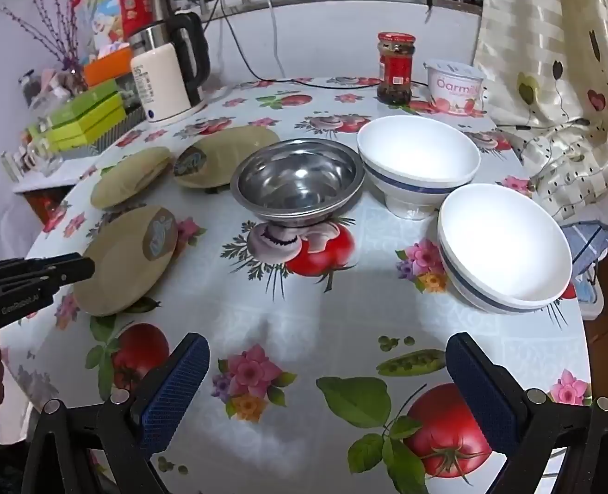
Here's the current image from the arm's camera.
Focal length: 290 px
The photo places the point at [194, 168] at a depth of 355 mm.
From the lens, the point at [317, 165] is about 301 mm away.
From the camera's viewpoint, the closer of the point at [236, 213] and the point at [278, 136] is the point at [236, 213].
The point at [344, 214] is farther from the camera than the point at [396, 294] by 65 mm.
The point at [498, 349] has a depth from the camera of 166 mm.
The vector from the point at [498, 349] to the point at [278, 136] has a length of 384 mm.
